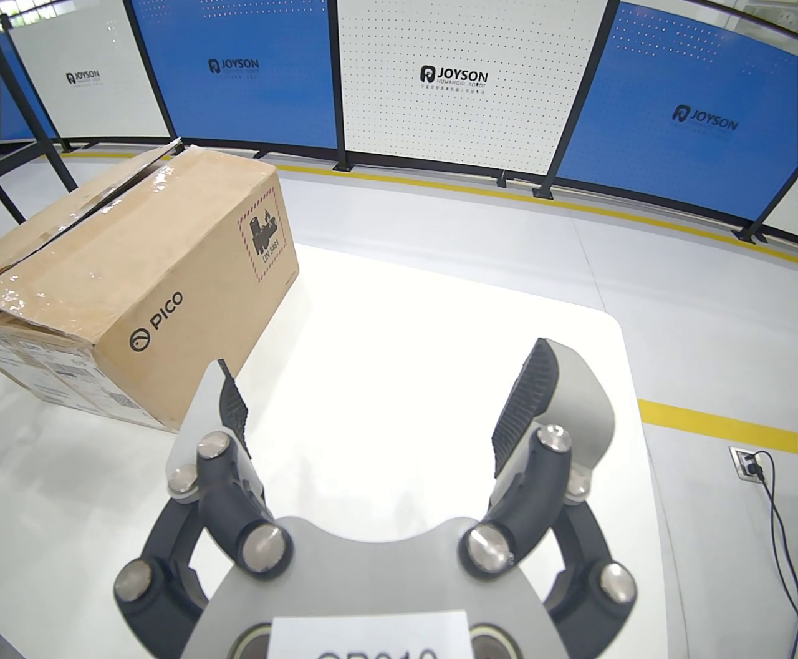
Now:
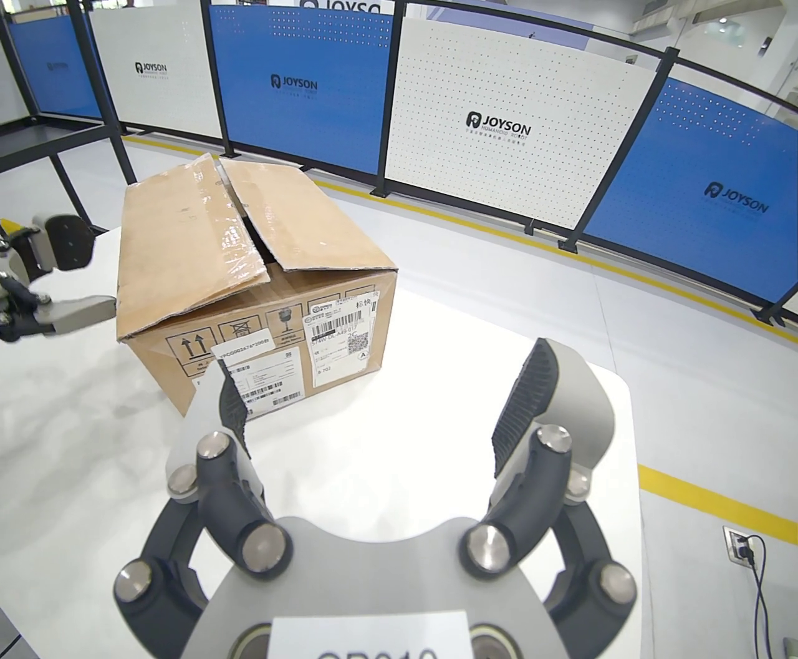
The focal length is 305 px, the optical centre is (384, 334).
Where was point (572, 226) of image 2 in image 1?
[544, 171]
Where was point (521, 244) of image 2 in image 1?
[495, 198]
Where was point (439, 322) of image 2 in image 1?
[412, 286]
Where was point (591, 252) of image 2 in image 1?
[567, 196]
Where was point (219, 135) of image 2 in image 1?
[167, 133]
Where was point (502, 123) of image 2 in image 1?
[458, 74]
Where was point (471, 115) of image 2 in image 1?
[424, 69]
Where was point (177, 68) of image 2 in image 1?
[111, 72]
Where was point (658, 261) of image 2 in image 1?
[634, 195]
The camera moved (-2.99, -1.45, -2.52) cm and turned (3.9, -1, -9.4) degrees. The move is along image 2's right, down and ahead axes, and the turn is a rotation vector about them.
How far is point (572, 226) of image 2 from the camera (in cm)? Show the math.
Same point in image 1: (544, 171)
Lens distortion: too large to triangulate
Estimated depth ≈ 210.3 cm
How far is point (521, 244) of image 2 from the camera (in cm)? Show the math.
Same point in image 1: (495, 198)
Lens distortion: small
With the camera's turn undone = (495, 198) rotated by (-3.9, 1, 9.4) degrees = (517, 241)
Disparity in x = 517 - 521 = -4 px, too small to triangulate
Estimated depth ≈ 205.6 cm
